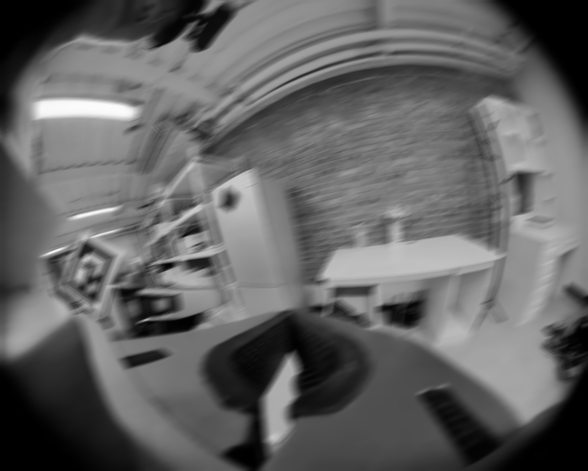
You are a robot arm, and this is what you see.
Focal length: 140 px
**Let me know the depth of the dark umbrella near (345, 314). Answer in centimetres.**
75.0 cm

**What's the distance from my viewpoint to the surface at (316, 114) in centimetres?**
108.1 cm

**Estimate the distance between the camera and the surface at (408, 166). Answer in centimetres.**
90.7 cm

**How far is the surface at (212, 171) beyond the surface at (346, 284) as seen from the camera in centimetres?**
45.6 cm

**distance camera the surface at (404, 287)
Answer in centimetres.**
102.7 cm

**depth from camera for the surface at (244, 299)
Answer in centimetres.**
112.0 cm

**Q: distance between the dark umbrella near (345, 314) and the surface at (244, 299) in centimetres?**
82.9 cm

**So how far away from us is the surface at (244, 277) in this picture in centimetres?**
105.0 cm

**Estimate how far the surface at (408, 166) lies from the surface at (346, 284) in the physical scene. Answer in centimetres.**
111.7 cm

